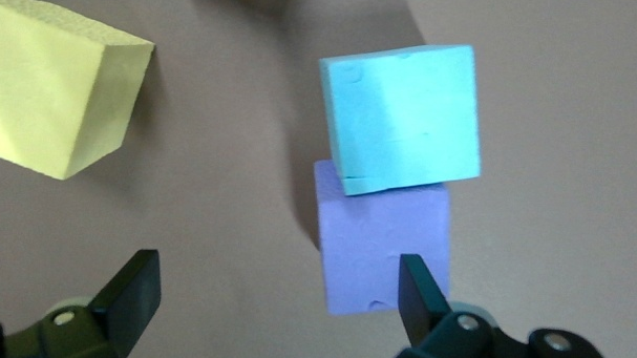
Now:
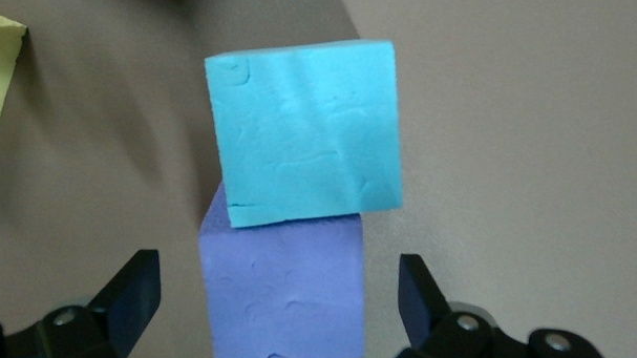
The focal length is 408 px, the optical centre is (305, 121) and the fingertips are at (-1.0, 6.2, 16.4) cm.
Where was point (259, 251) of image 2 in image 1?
[367, 214]
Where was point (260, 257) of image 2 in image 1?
[367, 220]
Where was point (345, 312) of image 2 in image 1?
[434, 264]
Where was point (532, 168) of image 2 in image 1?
[573, 149]
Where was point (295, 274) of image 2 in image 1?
[394, 233]
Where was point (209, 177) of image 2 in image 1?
[301, 162]
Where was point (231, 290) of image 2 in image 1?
[343, 247]
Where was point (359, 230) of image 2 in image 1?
[445, 196]
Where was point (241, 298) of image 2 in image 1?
[351, 254]
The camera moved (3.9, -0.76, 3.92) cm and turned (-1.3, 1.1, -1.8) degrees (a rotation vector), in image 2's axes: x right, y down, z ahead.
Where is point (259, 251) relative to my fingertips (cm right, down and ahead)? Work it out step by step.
In image 1: (367, 214)
Lens distortion: small
Corrected for the turn = (367, 214) rotated by (1.3, -1.1, 1.8) degrees = (356, 206)
Shift in x = 356 - 259 = 97 px
Pixels from centre = 356 - 305 = 51 px
Depth = (focal length * move right - pixels from centre * move ahead) / shift = (408 * 3.9 - 51 * 3.92) / 97 = (1591.2 - 199.92) / 97 = 1391.28 / 97 = 14.3 cm
Right of the camera = (x - centre x) * depth / focal length = (259 - 305) * 14.3 / 408 = -1.6 cm
Down from the camera = (y - centre y) * depth / focal length = (251 - 121) * 14.3 / 408 = 4.6 cm
From the fingertips = (right, down, depth) - fingertips = (-1.6, 4.6, 14.3) - (-1.0, 6.2, 16.4) = (-0.6, -1.6, -2.1) cm
Between the fingers? no
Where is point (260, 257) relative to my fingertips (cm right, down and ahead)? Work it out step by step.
In image 1: (367, 220)
Lens distortion: small
Corrected for the turn = (367, 220) rotated by (1.3, -1.1, 1.8) degrees = (356, 212)
Shift in x = 356 - 260 = 96 px
Pixels from centre = 356 - 305 = 51 px
Depth = (focal length * move right - pixels from centre * move ahead) / shift = (408 * 3.9 - 51 * 3.92) / 96 = (1591.2 - 199.92) / 96 = 1391.28 / 96 = 14.5 cm
Right of the camera = (x - centre x) * depth / focal length = (260 - 305) * 14.5 / 408 = -1.6 cm
Down from the camera = (y - centre y) * depth / focal length = (257 - 121) * 14.5 / 408 = 4.8 cm
From the fingertips = (right, down, depth) - fingertips = (-1.6, 4.8, 14.5) - (-1.0, 6.2, 16.4) = (-0.6, -1.4, -1.9) cm
Between the fingers? maybe
